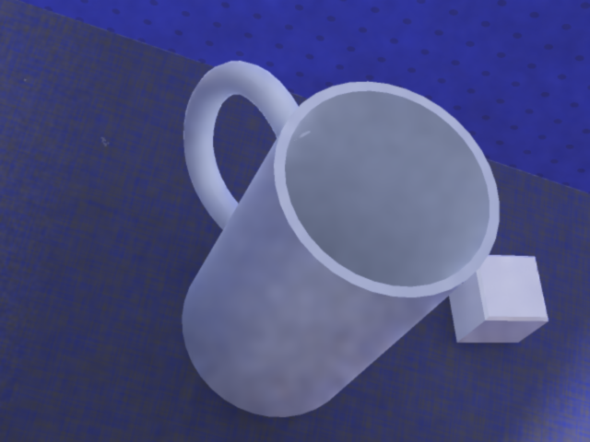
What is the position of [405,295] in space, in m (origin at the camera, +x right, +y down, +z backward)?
(0.028, 0.019, -0.284)

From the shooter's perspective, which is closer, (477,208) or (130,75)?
(477,208)

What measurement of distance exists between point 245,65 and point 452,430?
6.23 inches

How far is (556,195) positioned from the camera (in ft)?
1.503

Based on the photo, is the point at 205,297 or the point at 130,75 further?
the point at 130,75

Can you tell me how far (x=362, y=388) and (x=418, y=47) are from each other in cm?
58.3

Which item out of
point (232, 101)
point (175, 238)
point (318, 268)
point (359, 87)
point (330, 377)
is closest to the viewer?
point (318, 268)

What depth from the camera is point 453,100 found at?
3.238 ft

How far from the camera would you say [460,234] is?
320 mm

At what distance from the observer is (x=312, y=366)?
0.332m

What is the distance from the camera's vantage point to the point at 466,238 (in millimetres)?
315

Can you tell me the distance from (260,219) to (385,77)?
694 mm

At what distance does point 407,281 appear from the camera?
13.96 inches

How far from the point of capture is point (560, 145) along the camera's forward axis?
3.337ft

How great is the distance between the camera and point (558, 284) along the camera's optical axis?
1.439 feet

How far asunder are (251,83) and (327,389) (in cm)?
10.5

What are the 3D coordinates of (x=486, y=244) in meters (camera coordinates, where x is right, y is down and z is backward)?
(0.052, 0.006, -0.298)
